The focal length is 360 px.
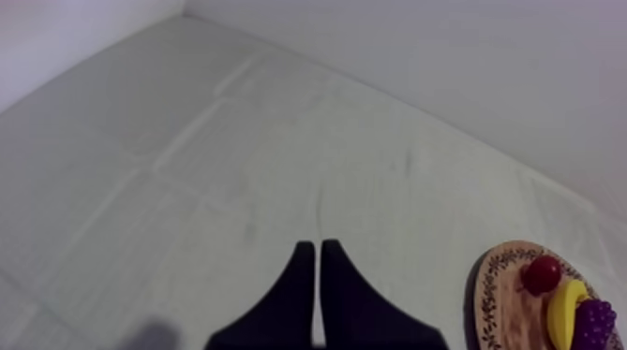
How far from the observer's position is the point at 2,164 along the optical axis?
310mm

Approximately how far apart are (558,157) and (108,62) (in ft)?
2.852

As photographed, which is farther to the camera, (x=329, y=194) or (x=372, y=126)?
(x=372, y=126)

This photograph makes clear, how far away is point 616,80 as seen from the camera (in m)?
0.495

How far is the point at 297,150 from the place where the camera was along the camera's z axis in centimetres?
47.0

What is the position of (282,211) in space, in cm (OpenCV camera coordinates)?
(-3.3, 3.8, 38.5)

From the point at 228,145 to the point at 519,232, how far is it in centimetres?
43.3

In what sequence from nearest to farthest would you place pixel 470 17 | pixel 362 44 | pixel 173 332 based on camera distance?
pixel 173 332 < pixel 470 17 < pixel 362 44

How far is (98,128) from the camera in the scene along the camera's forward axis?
0.401 metres

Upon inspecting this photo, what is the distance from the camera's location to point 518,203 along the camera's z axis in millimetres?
534

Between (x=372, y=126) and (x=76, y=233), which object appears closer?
(x=76, y=233)

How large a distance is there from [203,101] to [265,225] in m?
0.233

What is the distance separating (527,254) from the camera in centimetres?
42.3

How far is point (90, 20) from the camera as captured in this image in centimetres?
47.0

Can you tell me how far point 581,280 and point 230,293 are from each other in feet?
1.610

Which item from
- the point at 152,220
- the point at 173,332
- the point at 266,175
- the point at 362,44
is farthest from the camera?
the point at 362,44

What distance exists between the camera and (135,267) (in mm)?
288

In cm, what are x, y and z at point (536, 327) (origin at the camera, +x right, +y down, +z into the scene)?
(25.4, 17.3, 32.9)

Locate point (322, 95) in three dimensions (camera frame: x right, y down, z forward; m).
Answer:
(0.016, -0.132, 0.596)

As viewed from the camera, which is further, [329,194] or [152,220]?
[329,194]

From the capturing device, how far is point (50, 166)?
0.336 m

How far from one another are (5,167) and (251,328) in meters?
0.423

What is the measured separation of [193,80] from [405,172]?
0.349 meters
